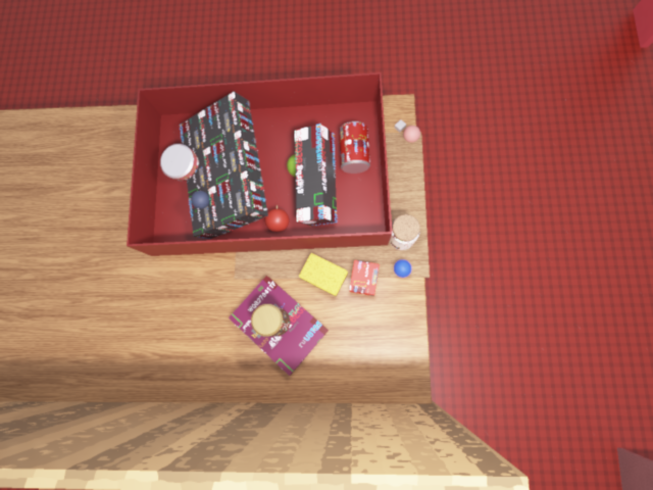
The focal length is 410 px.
**Question:** What distance is there between the box seen at (315, 176) and the ball seen at (402, 268)?
**Answer:** Around 29.5 centimeters.

**Question:** what depth is the ball seen at (402, 268) at
**Answer:** Around 95.9 centimeters.

**Question:** Tell me the distance between the camera and the book seen at (293, 339).
**Answer:** Around 95.4 centimeters.

**Question:** How far does the camera sit from pixel (285, 321)?
**Answer:** Around 88.2 centimeters.

**Question:** What is the depth value of the box seen at (315, 176)?
**Answer:** Around 93.6 centimeters.

**Question:** Less than 70 centimeters from the camera: is that where pixel (344, 172) is?
**Answer:** No.

**Question:** Now find how far the sponge seen at (323, 275) is from pixel (375, 276).
**Answer:** Around 12.3 centimeters.

**Question:** What distance separates the sponge seen at (323, 275) from the camera?
**Answer:** Around 97.3 centimeters.

